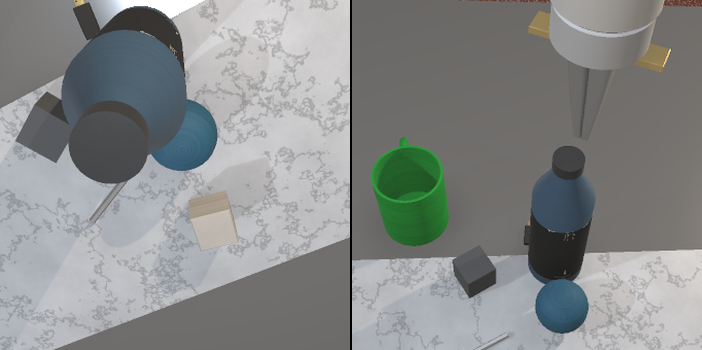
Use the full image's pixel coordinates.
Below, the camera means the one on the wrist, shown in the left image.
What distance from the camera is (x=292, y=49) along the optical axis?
0.339 m

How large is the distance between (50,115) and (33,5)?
0.084 meters

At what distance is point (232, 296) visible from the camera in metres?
0.457

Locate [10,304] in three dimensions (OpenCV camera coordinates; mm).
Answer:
(-175, 138, 459)

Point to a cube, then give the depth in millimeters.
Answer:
(46,128), 331 millimeters

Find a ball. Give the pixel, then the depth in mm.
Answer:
(191,141), 314 mm

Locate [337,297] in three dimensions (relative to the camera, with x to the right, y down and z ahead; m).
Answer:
(0.173, 0.131, 0.459)

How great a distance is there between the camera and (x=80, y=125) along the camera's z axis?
159mm

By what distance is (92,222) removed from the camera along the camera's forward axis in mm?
406

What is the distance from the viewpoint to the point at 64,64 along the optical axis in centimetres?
34.6

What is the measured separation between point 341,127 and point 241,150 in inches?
3.42

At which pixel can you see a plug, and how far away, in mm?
[86, 17], 325 mm

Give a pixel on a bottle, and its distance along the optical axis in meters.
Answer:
(133, 80), 0.185 meters

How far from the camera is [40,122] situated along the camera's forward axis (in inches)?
12.96

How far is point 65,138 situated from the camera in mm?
335

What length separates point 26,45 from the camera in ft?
1.114
